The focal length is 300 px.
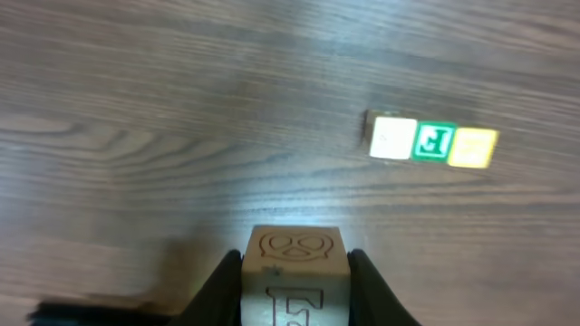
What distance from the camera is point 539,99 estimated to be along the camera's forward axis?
234 millimetres

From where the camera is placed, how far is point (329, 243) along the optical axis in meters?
0.10

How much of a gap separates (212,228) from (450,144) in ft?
0.71

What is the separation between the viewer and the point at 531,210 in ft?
0.89

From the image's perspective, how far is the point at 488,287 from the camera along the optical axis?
30.2 centimetres

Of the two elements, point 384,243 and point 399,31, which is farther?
point 384,243

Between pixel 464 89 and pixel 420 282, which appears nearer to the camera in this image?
pixel 464 89

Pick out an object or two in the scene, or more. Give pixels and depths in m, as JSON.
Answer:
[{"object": "pale bare-wood alphabet cube", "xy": [294, 271], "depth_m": 0.080}, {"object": "yellow-faced cube", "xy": [472, 148], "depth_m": 0.218}, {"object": "white-faced cube", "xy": [393, 139], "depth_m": 0.215}, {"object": "green-faced cube", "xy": [433, 143], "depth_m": 0.216}]

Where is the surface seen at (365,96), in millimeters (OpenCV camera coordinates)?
(59, -53, 234)

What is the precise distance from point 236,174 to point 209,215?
4.9cm

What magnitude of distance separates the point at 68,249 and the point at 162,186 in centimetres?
12.6

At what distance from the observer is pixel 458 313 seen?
31.5 centimetres

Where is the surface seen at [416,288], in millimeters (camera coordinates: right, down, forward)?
(130, 129, 303)

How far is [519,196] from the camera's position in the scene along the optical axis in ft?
0.87

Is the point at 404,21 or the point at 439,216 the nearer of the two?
the point at 404,21

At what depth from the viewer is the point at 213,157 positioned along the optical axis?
25.2 cm

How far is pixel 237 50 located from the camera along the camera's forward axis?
222 mm

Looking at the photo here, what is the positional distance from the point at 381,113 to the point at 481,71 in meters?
0.08
